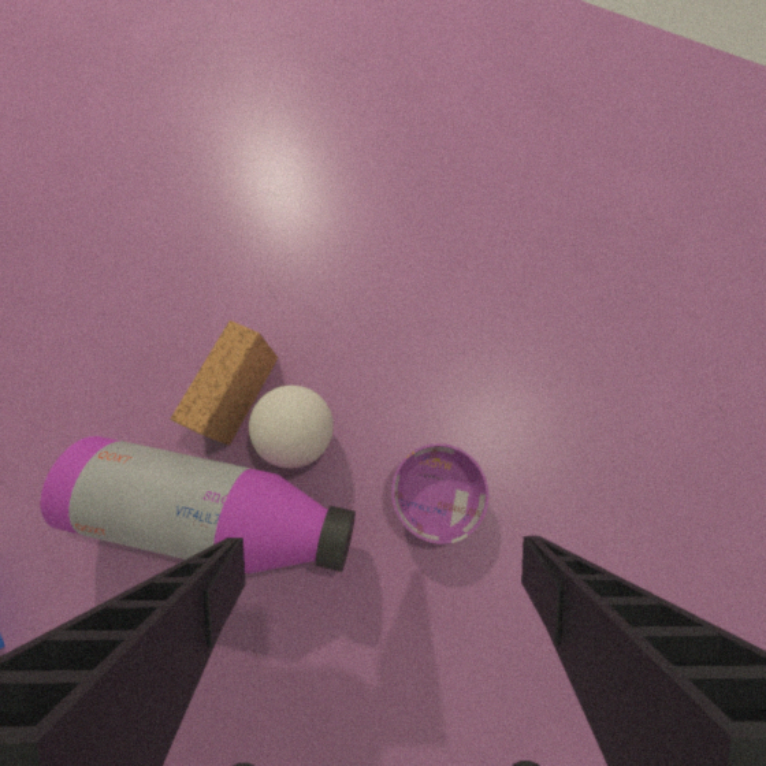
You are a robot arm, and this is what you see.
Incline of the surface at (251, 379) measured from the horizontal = 90 deg
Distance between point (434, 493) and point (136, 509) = 15.2 cm
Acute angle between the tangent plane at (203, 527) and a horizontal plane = 14 deg
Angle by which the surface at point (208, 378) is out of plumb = 90 deg
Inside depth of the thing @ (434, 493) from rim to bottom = 1.5 cm
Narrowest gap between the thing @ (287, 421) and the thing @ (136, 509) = 0.4 cm
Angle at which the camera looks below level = 73 deg
